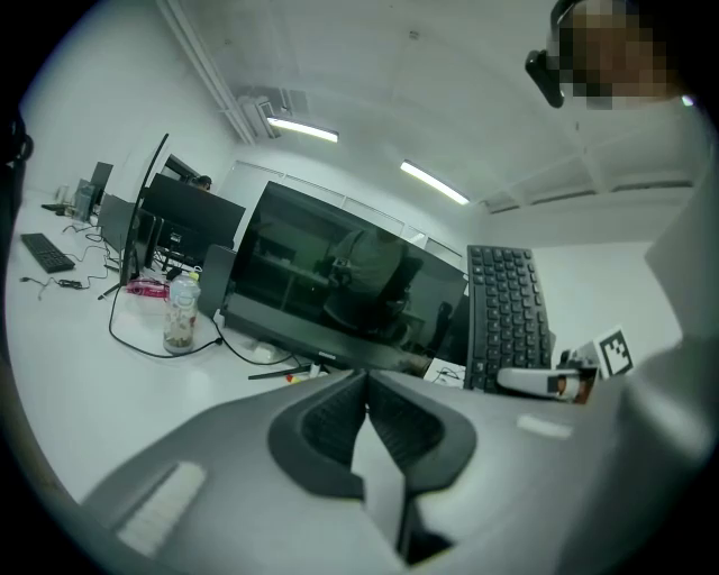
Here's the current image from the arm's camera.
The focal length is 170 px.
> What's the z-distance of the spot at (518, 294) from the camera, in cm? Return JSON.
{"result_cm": 20.7}
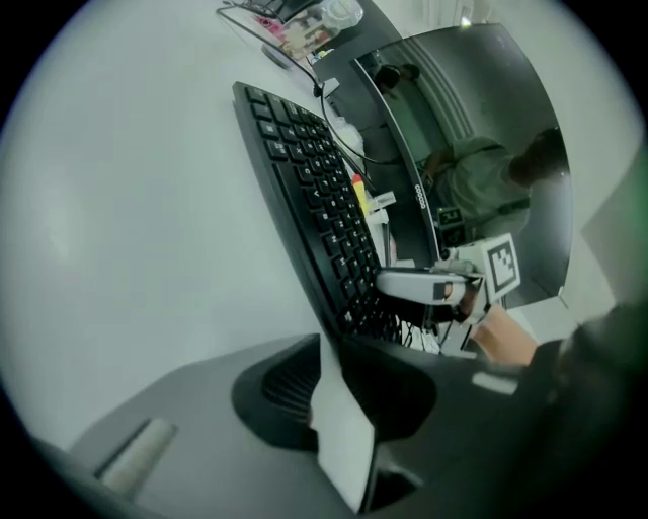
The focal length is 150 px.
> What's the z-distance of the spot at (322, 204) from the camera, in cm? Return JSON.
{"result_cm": 11.8}
